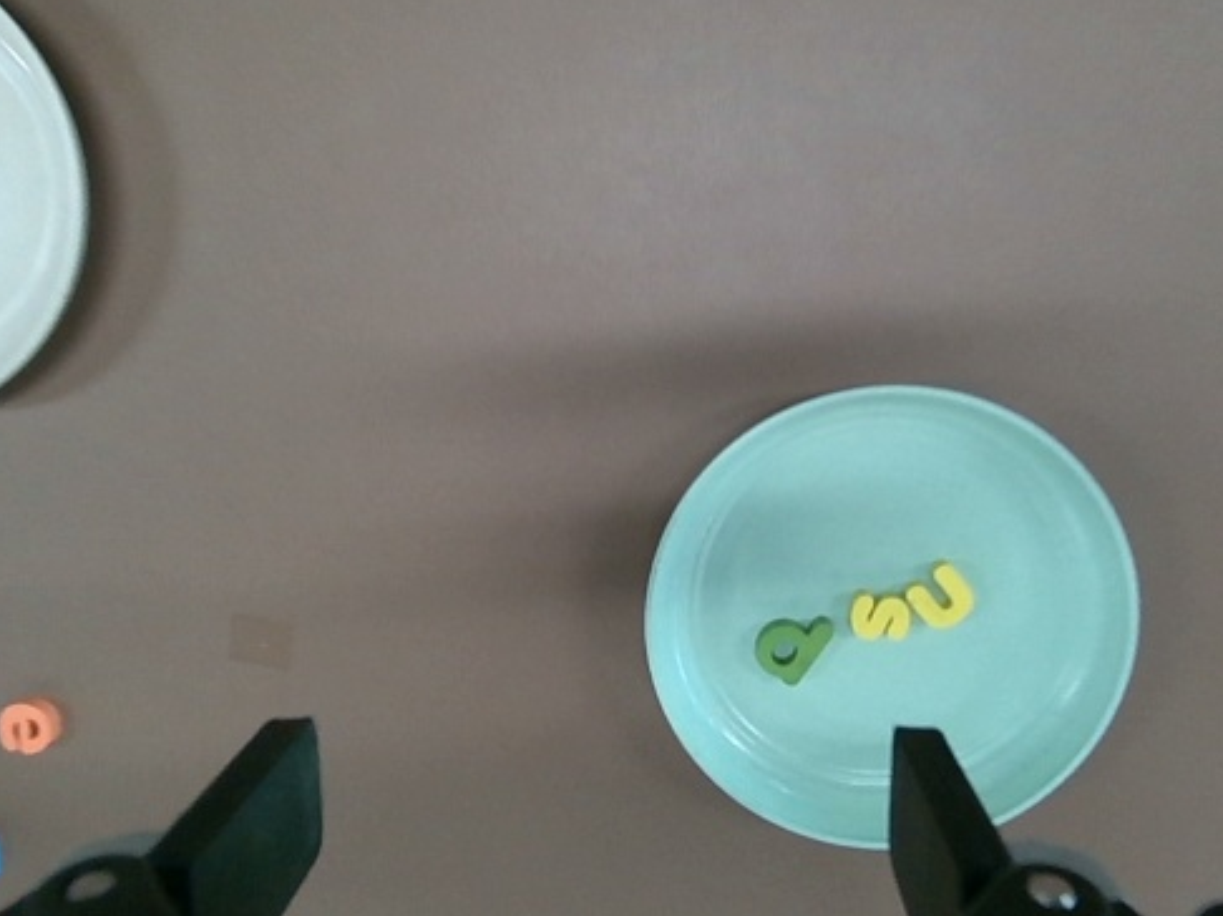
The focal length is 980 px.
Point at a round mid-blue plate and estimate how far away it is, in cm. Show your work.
Location: (892, 557)
Edge pixels: (649, 666), (1131, 561)
Size in pixels = √((1131 - 649)² + (666 - 561)²) = 493 px
Physical size ≈ 19.9 cm
Distance from the camera = focal length × physical size / size in pixels = 980 × 19.9 / 493 = 39.6 cm
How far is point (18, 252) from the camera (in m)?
0.42
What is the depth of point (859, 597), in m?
0.41
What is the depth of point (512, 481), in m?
0.43
